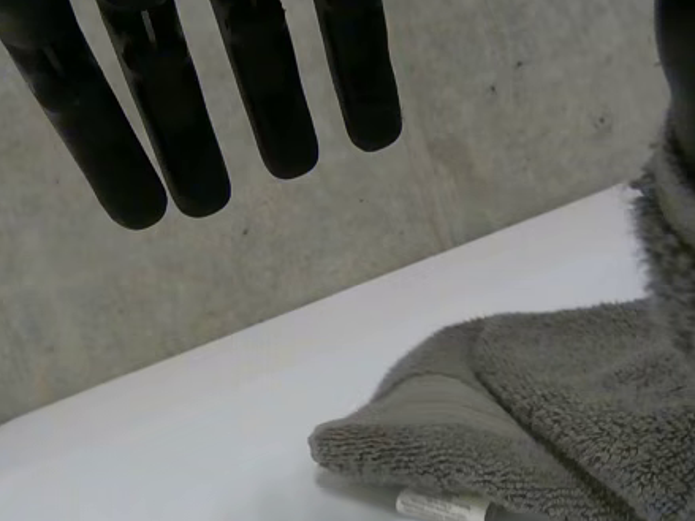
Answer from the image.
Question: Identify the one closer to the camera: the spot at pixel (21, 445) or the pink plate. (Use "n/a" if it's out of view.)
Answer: n/a

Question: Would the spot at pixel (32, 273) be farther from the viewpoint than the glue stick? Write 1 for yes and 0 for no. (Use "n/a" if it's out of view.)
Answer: n/a

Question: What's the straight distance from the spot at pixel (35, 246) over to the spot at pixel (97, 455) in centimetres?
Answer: 26.1 centimetres

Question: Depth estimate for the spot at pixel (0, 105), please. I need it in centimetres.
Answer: 60.7 centimetres

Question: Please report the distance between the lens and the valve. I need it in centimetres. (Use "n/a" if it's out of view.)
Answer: n/a

